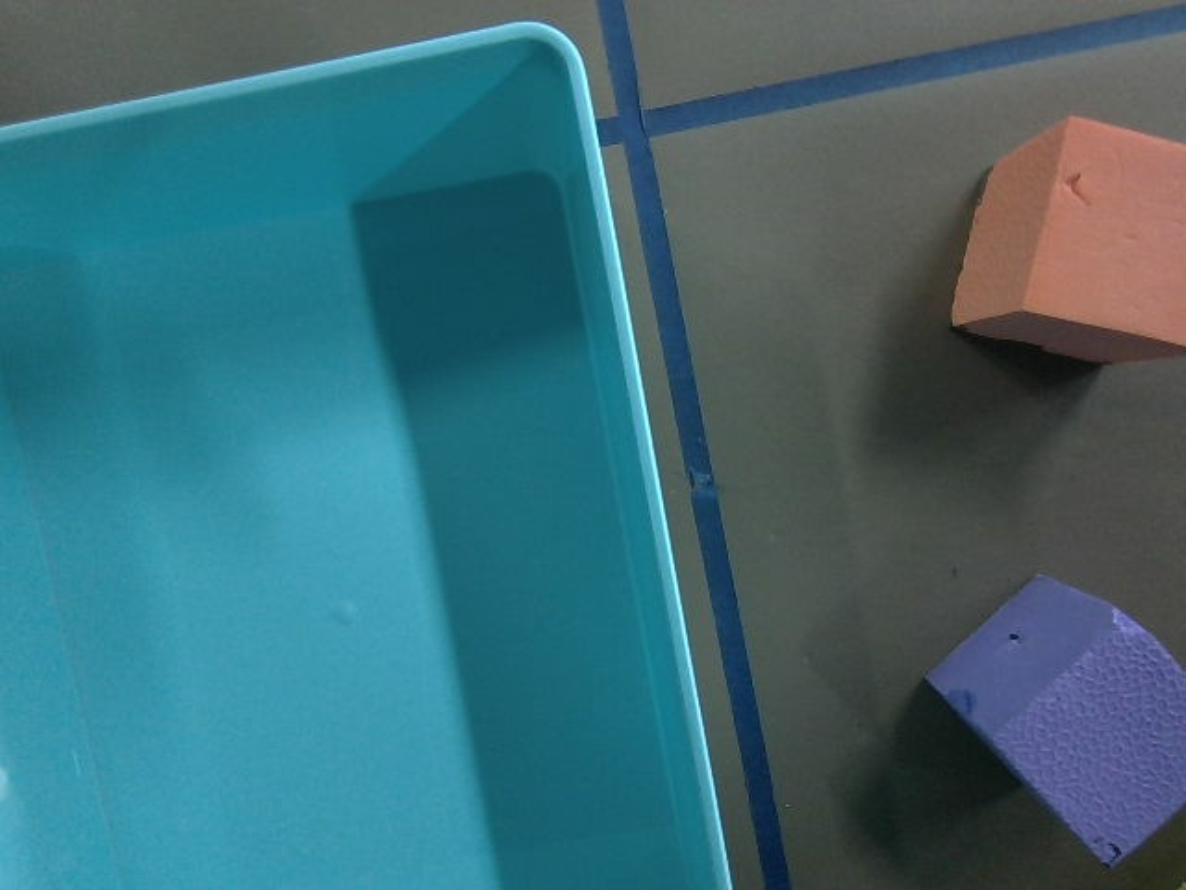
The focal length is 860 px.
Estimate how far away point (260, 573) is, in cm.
33.0
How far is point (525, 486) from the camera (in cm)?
32.7
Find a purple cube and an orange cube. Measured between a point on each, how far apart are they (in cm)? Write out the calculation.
Purple cube: pixel (1060, 681), depth ~ 27.8 cm
Orange cube: pixel (1077, 249), depth ~ 26.7 cm
Offset across the image ~ 13.7 cm
Depth offset = 27.8 - 26.7 = 1.1 cm
Straight-line distance = sqrt(offset across the image**2 + depth offset**2) = sqrt(13.7**2 + 1.1**2) = 13.7 cm
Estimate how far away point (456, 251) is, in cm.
32.1
